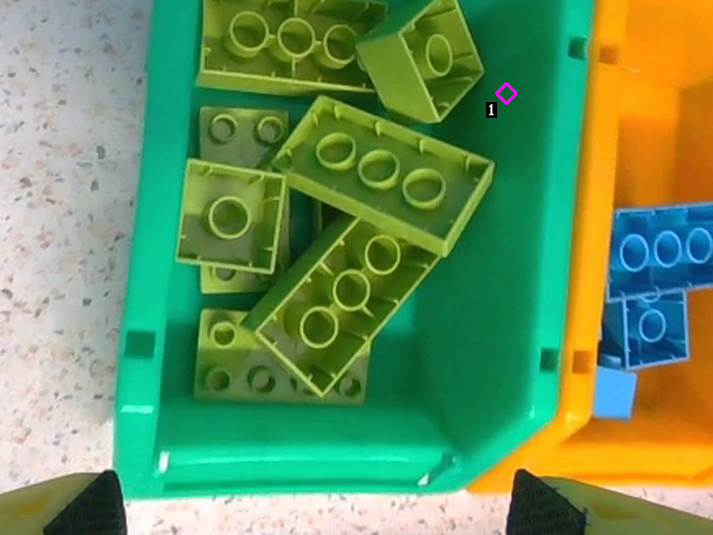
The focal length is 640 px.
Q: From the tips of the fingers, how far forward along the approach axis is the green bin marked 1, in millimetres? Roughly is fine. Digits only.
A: 138
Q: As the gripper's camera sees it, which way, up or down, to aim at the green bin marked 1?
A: up
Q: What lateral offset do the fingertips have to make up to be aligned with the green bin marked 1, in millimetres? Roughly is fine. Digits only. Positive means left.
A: -58
